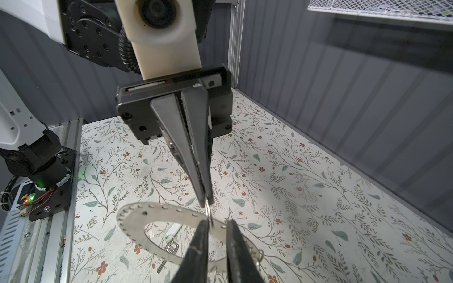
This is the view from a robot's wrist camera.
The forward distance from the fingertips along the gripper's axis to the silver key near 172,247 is 13 centimeters.
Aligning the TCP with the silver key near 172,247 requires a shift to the left.
